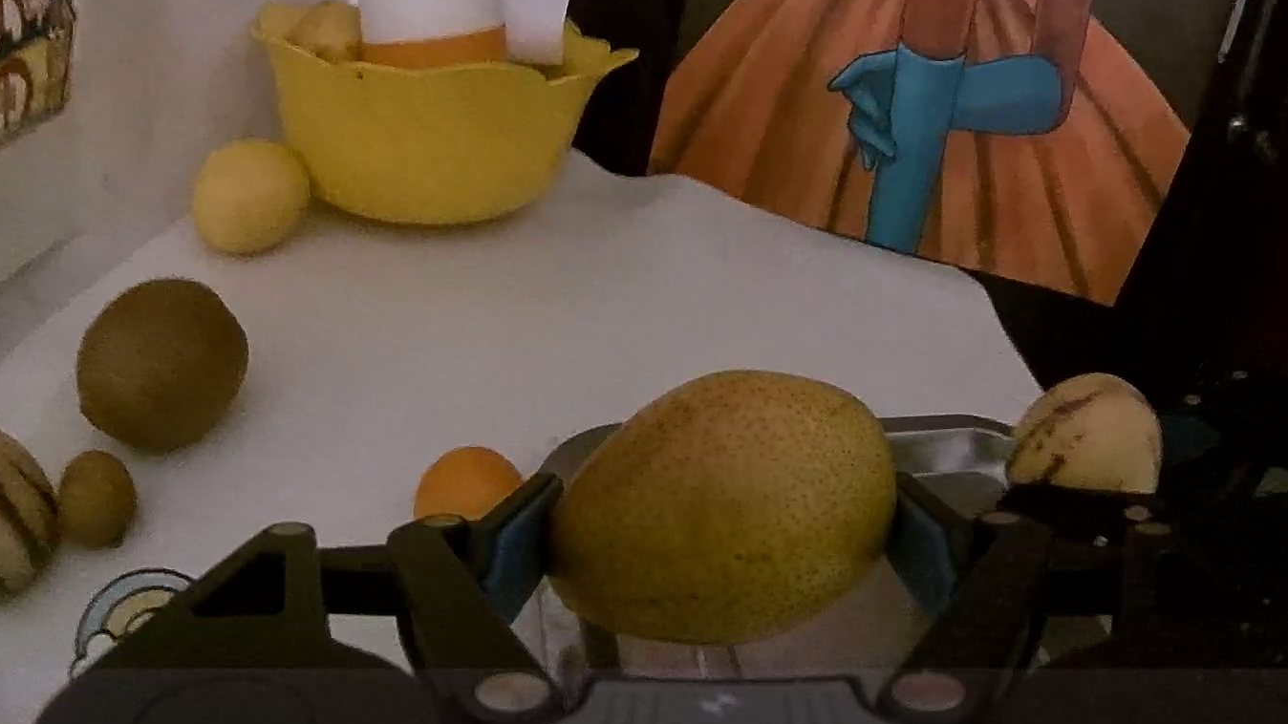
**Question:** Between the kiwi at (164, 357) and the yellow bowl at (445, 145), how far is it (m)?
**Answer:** 0.175

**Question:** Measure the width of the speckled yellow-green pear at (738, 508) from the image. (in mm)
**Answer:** 61

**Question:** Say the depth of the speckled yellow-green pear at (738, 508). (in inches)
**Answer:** 4.4

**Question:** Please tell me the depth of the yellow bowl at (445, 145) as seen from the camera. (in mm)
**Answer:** 313

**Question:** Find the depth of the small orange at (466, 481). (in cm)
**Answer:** 18.5

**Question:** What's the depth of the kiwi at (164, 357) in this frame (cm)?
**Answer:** 17.2

